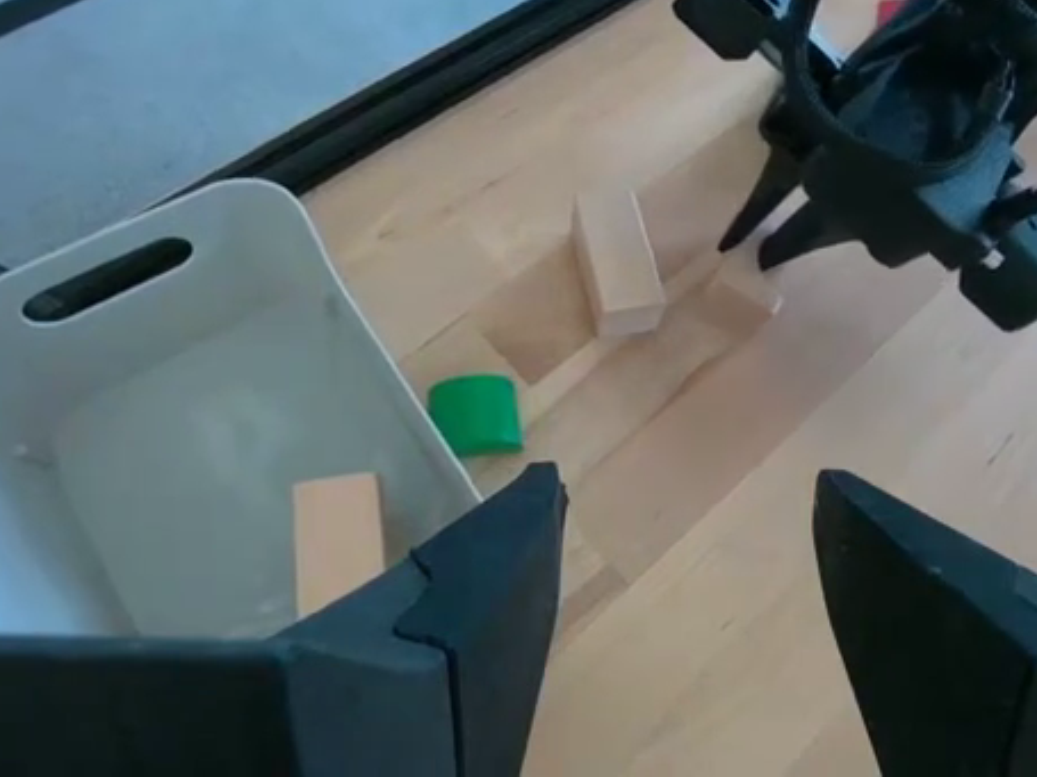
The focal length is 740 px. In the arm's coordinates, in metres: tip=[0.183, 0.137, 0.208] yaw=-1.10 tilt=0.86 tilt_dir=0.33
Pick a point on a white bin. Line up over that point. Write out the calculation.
White bin: pixel (108, 434)
Spot straight below the gripper: (565, 674)
Offset right in the image: about -0.192 m
Offset up in the image: about 0.086 m
Image right, in the arm's axes = (cos(yaw), sin(yaw)) = (cos(-1.10), sin(-1.10)) = (0.454, -0.891)
Image up, in the arm's axes = (-sin(yaw), cos(yaw)) = (0.891, 0.454)
Move = offset right * image right + offset up * image up = -0.192 * (0.454, -0.891) + 0.086 * (0.891, 0.454) = (-0.011, 0.210) m
Goal = tip + move = (0.183, 0.137) + (-0.011, 0.210) = (0.172, 0.347) m
Distance to move = sqrt((-0.011)^2 + 0.210^2) = 0.210 m
Lined up already (within 0.02 m)? 0.210 >= 0.02, so no
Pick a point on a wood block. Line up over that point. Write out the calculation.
Wood block: pixel (614, 254)
Spot straight below the gripper: (565, 674)
Offset right in the image: about 0.011 m
Offset up in the image: about 0.173 m
Image right, in the arm's axes = (cos(yaw), sin(yaw)) = (cos(-1.10), sin(-1.10)) = (0.454, -0.891)
Image up, in the arm's axes = (-sin(yaw), cos(yaw)) = (0.891, 0.454)
Move = offset right * image right + offset up * image up = 0.011 * (0.454, -0.891) + 0.173 * (0.891, 0.454) = (0.159, 0.069) m
Goal = tip + move = (0.183, 0.137) + (0.159, 0.069) = (0.342, 0.206) m
Distance to move = sqrt(0.159^2 + 0.069^2) = 0.173 m
Lined up already (within 0.02 m)? 0.173 >= 0.02, so no
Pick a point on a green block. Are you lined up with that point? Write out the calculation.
Green block: pixel (472, 399)
Spot straight below the gripper: (565, 674)
Offset right in the image: about -0.045 m
Offset up in the image: about 0.105 m
Image right, in the arm's axes = (cos(yaw), sin(yaw)) = (cos(-1.10), sin(-1.10)) = (0.454, -0.891)
Image up, in the arm's axes = (-sin(yaw), cos(yaw)) = (0.891, 0.454)
Move = offset right * image right + offset up * image up = -0.045 * (0.454, -0.891) + 0.105 * (0.891, 0.454) = (0.073, 0.088) m
Goal = tip + move = (0.183, 0.137) + (0.073, 0.088) = (0.256, 0.225) m
Distance to move = sqrt(0.073^2 + 0.088^2) = 0.114 m
Lined up (within 0.02 m)? 0.114 >= 0.02, so no
